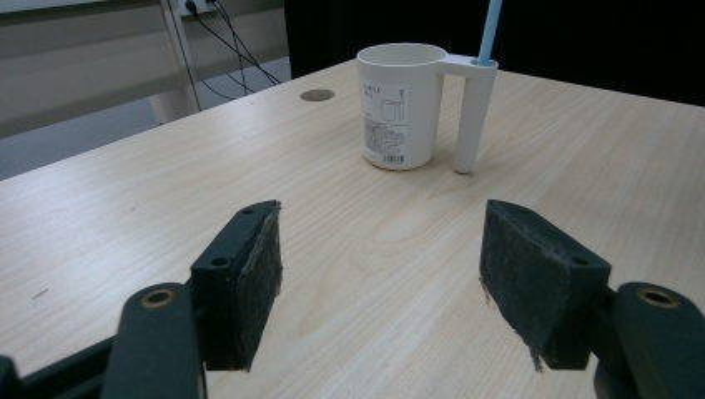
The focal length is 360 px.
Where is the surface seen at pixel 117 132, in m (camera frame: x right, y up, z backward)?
(-1.240, 0.357, -1.888)

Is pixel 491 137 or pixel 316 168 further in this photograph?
pixel 491 137

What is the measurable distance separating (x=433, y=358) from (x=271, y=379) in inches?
3.28

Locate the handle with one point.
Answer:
(488, 30)

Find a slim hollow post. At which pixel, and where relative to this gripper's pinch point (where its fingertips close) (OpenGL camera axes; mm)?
[471, 117], offset (86, 74, -176)

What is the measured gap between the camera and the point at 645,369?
51 millimetres

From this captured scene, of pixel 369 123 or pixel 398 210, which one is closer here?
pixel 398 210

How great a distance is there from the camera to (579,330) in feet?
0.233

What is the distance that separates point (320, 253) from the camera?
0.252 m

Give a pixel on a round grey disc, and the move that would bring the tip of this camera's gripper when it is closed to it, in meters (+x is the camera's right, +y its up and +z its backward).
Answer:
(318, 95), offset (-0.057, 0.154, -0.392)

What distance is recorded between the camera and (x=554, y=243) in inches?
3.00

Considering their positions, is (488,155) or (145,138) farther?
(145,138)

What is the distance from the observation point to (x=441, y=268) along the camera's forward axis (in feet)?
0.777

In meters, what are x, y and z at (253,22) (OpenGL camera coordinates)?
(-0.433, 0.778, -1.574)

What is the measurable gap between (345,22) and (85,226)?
1277mm

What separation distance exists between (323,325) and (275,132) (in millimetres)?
267

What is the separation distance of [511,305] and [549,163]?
0.967 feet

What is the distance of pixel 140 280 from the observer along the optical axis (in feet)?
0.780

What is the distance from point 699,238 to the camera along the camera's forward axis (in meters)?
0.252

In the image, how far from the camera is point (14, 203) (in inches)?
12.39
